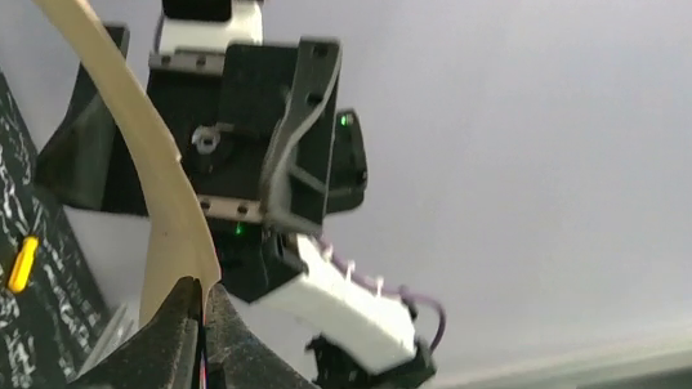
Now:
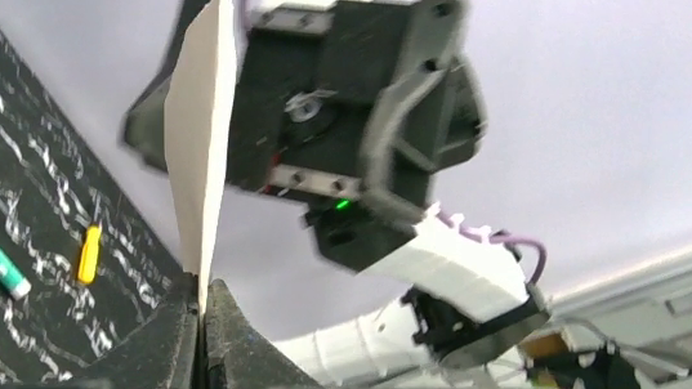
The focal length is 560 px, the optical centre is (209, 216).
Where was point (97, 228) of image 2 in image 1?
[34, 238]
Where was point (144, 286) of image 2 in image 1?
[66, 306]
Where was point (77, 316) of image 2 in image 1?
[1, 323]
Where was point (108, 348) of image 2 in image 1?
[24, 362]
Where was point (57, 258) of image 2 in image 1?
out of view
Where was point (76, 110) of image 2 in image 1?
[35, 117]
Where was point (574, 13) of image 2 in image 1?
[496, 146]
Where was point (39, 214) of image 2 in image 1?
out of view
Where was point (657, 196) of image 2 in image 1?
[529, 313]
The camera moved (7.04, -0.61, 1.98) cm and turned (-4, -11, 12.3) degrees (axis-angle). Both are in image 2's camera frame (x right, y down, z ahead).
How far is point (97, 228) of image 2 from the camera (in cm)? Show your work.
Same point in image 1: (34, 238)
Lens distortion: small
Without the rotation = (34, 238) rotated by (4, 11, -12.3) degrees = (150, 223)
Disparity in x = 150 - 97 = 53 px
Pixels from centre = 150 - 209 = -59 px
Depth = (focal length * move right - pixels from centre * move ahead) / disparity = (560 * 7.04 - (-59) * 1.98) / 53 = (3942.4 - (-116.82)) / 53 = 4059.22 / 53 = 76.6 cm
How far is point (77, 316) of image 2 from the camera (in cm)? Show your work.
Same point in image 1: (1, 323)
Lens distortion: small
Without the rotation = (1, 323) rotated by (4, 11, -12.3) degrees = (139, 307)
Disparity in x = 139 - 77 = 62 px
Pixels from centre = 139 - 209 = -70 px
Depth = (focal length * move right - pixels from centre * move ahead) / disparity = (560 * 7.04 - (-70) * 1.98) / 62 = (3942.4 - (-138.6)) / 62 = 4081 / 62 = 65.8 cm
